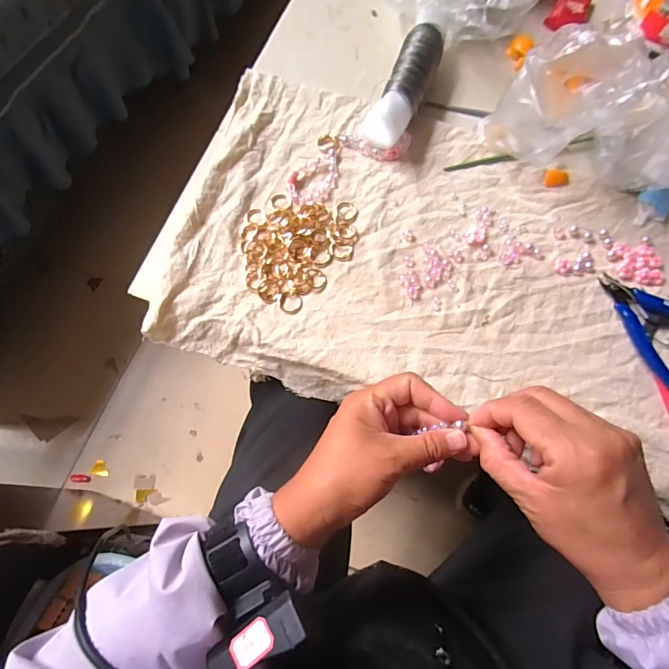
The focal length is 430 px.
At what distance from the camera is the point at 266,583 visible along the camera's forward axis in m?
0.261

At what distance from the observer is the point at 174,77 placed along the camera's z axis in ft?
3.359

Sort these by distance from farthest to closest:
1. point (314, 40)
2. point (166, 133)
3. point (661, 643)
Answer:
point (166, 133) > point (314, 40) > point (661, 643)

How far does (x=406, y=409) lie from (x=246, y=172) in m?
0.306

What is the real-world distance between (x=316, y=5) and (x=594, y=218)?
1.357ft

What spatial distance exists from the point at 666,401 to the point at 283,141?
463mm

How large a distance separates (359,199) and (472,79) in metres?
0.218

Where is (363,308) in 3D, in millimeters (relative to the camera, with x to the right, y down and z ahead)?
(29, -23, 420)

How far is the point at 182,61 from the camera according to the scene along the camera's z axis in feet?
3.279

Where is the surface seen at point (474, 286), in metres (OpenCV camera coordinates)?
(0.140, -0.045, 0.431)

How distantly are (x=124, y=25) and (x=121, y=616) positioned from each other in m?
1.047

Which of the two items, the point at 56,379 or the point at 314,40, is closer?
the point at 314,40

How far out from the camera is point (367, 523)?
32.31 inches

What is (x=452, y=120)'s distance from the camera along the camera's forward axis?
1.642 ft

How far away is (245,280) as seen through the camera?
425mm

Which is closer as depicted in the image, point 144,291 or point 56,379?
point 144,291

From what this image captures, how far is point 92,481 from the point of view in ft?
2.753

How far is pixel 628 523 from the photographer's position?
0.739 feet

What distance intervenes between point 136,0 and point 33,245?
1.721 feet

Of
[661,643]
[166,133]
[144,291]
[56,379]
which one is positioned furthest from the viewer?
[166,133]

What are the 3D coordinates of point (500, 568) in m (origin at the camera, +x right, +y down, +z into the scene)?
(0.175, 0.248, 0.429)

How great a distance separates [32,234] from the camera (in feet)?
2.983

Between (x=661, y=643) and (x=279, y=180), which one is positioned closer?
(x=661, y=643)
